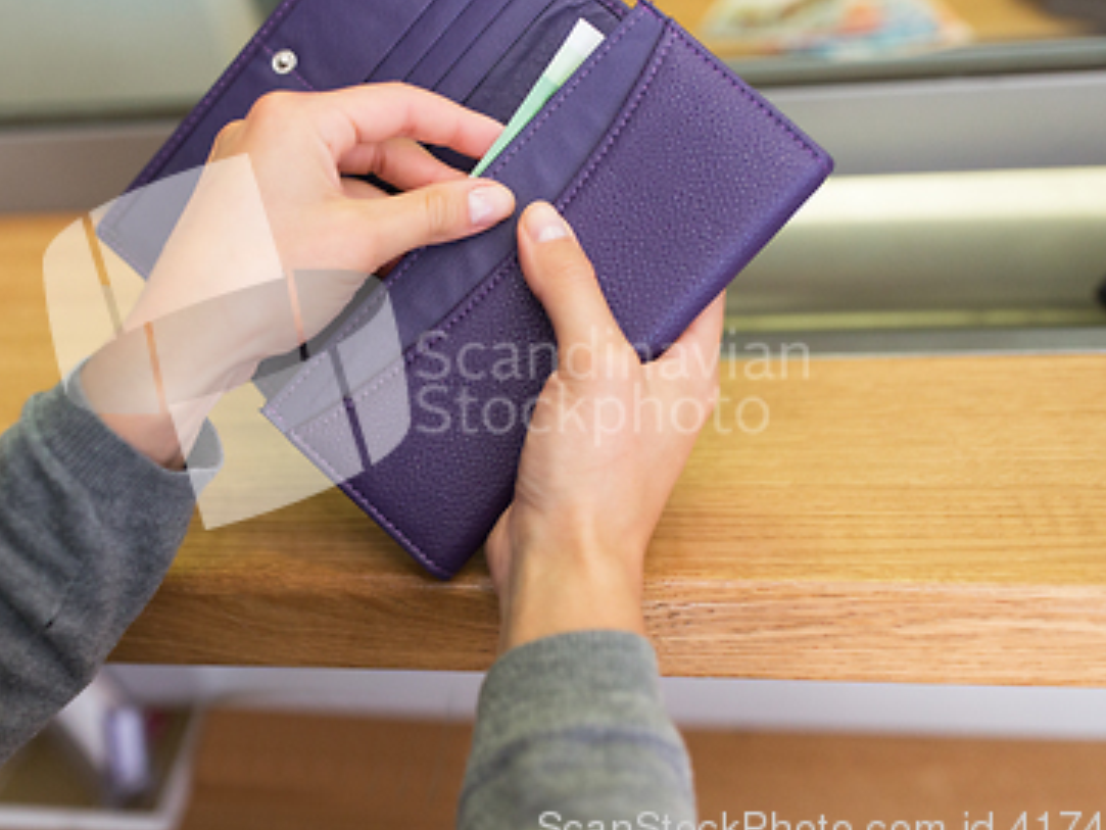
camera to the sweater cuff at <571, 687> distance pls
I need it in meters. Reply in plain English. The camera depth at the sweater cuff at <571, 687> is 0.506 m.
